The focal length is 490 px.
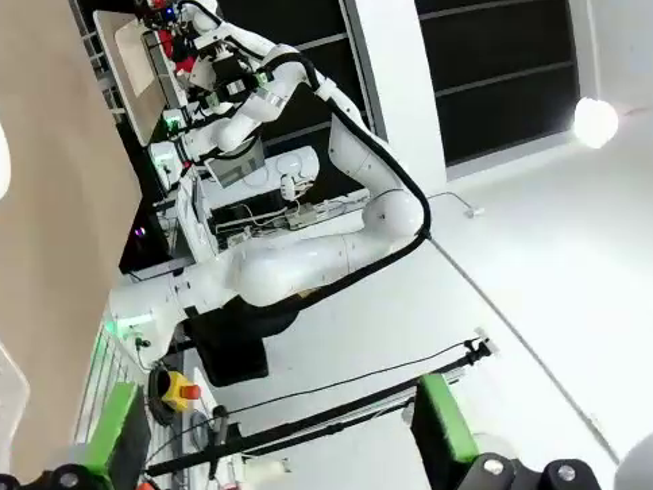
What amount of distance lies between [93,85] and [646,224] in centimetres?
472.6

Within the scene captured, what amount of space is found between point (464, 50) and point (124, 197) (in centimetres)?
500.9

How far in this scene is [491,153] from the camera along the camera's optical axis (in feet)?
18.86

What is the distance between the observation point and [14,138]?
1.616 feet

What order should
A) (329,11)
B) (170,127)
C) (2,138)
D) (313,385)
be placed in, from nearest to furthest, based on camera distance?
(2,138)
(170,127)
(313,385)
(329,11)

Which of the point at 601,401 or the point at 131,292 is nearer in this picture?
the point at 131,292

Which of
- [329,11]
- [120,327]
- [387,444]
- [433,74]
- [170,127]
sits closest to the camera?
[120,327]

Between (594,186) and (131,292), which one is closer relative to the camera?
(131,292)

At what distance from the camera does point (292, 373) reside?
363.2 centimetres

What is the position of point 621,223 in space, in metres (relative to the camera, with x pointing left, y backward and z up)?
(-2.856, -4.128, 0.217)

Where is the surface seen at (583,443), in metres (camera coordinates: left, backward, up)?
(-1.579, -2.507, -1.177)

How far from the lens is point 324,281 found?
1.05 meters

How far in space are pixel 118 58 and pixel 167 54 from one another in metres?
2.38

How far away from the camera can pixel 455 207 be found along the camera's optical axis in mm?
5127

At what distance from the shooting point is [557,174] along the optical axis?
517.4 centimetres

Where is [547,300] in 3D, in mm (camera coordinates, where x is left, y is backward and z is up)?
(-1771, -3626, -431)

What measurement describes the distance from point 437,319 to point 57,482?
3.85 meters

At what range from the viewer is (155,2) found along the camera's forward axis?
3733 mm

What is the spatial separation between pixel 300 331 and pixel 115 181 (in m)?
3.24

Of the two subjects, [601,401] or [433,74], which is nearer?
[601,401]

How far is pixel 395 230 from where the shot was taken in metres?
1.04

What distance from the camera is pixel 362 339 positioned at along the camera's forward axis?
3784mm

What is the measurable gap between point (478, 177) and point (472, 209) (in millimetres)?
762
